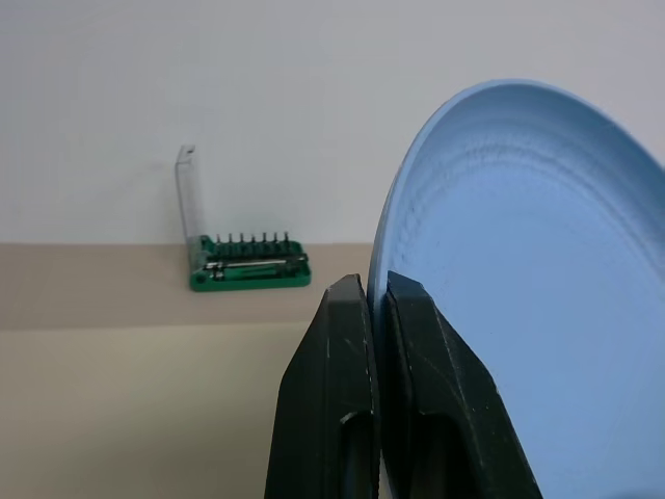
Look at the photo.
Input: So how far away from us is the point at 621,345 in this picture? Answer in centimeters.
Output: Around 16.5 centimeters.
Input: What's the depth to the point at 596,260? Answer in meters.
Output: Roughly 0.170 meters.
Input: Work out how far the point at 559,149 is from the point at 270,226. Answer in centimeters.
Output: I get 50.7 centimeters.
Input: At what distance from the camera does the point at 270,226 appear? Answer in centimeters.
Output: 63.8 centimeters from the camera.
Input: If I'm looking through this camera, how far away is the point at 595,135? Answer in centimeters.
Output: It's 17.1 centimeters away.
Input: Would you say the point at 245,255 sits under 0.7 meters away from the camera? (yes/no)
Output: yes
